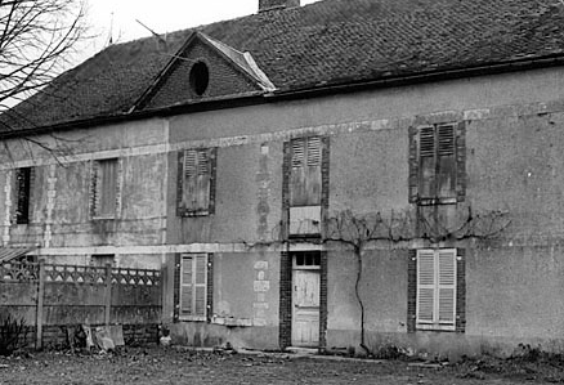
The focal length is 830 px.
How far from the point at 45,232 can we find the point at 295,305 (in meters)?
8.37

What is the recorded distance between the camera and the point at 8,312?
1718 cm

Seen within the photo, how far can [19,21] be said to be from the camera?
20255 mm

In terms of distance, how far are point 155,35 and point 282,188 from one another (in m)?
8.61

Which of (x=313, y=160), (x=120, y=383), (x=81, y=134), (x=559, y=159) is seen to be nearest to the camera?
(x=120, y=383)

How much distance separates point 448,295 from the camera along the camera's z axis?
16.7 metres

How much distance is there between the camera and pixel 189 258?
20.6 meters

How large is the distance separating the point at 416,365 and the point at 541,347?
2.40 m

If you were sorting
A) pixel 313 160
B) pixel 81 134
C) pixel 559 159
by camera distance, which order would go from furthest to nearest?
pixel 81 134 → pixel 313 160 → pixel 559 159

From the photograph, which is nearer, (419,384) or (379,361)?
(419,384)

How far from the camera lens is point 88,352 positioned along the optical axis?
18206 millimetres

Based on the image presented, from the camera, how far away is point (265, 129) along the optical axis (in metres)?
19.8

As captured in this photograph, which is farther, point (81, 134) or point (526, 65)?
point (81, 134)

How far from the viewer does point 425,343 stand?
16.8 metres

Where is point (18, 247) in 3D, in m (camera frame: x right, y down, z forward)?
(-7.42, 1.57, 23.92)

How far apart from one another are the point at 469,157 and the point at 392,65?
291cm

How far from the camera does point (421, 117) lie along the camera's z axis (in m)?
17.5

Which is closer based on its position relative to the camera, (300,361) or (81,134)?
(300,361)

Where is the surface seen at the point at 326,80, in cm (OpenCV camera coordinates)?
(101, -253, 1888)

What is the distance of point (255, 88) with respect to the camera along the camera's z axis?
19922 mm

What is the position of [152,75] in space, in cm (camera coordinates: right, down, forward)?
(-368, -334, 2410)

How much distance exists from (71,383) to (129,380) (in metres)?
0.93

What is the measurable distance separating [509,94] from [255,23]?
9.43 meters
